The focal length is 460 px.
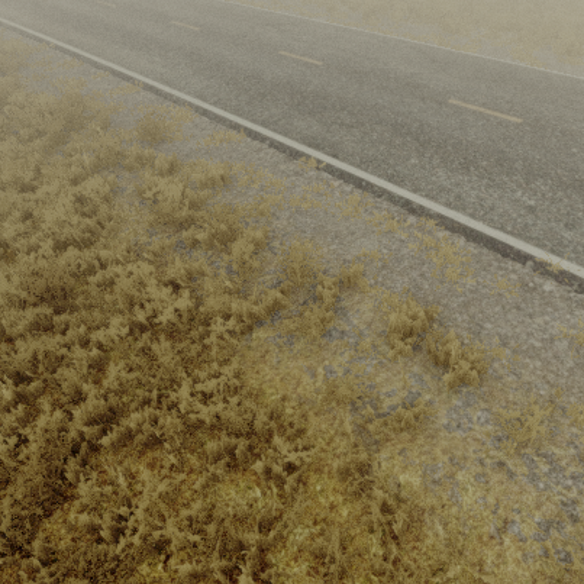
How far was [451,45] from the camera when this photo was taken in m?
13.8

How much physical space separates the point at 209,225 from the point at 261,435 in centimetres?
352

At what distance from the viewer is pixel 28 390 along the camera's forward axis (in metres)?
5.79

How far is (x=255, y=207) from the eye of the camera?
808 cm

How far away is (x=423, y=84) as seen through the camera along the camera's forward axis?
1089 cm

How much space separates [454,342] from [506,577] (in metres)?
2.14

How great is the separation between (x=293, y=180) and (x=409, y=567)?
21.2ft

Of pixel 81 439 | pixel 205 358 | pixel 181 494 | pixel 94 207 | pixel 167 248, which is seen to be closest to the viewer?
pixel 181 494

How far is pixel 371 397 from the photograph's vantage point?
5.27 meters

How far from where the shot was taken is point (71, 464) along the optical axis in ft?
16.1

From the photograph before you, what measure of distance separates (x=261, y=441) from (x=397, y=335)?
1.95 m

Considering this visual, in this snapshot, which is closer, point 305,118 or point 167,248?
point 167,248

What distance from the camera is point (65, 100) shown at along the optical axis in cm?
1066

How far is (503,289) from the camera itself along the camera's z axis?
6.18 meters

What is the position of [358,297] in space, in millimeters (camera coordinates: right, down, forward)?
(939, 57, 6350)

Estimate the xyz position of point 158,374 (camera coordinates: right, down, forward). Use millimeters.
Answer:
(-1464, 896, 5391)

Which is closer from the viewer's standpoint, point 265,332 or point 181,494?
point 181,494

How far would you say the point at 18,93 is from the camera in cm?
1170

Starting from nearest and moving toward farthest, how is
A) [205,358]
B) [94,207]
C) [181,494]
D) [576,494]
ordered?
[576,494]
[181,494]
[205,358]
[94,207]

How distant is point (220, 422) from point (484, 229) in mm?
4746

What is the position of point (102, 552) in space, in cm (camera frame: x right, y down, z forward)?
(-163, 224, 435)

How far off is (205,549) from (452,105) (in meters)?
9.63

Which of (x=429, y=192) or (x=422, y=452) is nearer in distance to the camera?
(x=422, y=452)
